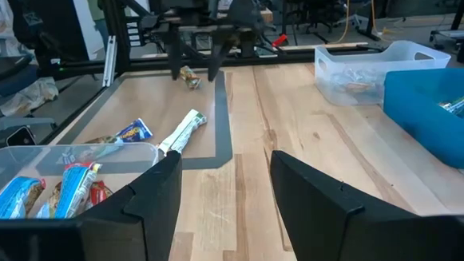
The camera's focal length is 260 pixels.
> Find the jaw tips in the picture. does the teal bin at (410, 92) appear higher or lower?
higher
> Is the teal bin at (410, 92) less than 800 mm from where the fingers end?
yes
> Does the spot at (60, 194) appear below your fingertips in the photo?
yes
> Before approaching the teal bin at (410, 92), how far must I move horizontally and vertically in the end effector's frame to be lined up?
280 mm right, then 36 mm down
